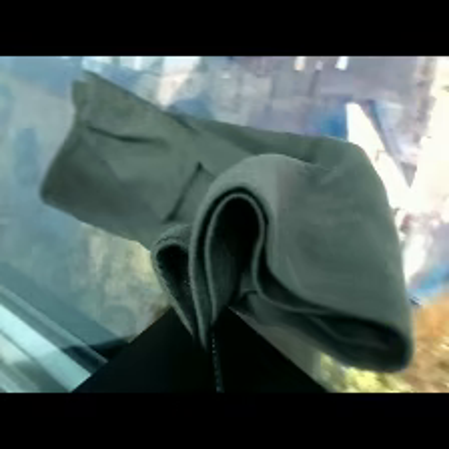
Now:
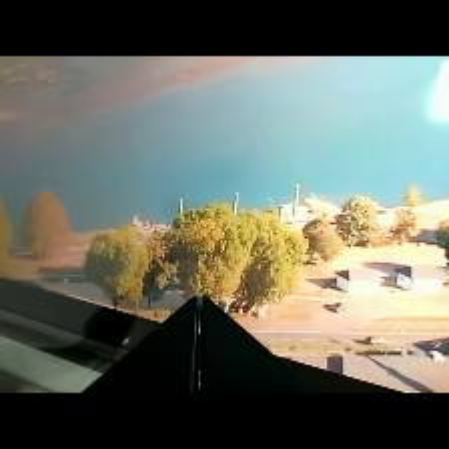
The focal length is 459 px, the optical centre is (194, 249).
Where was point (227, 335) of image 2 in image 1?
on the gripper
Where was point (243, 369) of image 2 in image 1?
on the gripper
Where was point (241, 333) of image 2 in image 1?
on the gripper
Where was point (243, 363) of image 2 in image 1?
on the gripper
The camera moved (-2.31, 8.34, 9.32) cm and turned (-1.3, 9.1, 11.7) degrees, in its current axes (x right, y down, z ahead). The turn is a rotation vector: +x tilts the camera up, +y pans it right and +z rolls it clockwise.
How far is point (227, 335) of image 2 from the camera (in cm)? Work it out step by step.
Same point in image 1: it moves with the camera, so can't triangulate
Depth ≈ 15.7 cm
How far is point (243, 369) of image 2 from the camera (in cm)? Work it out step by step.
Same point in image 1: it moves with the camera, so can't triangulate
Depth ≈ 13.4 cm
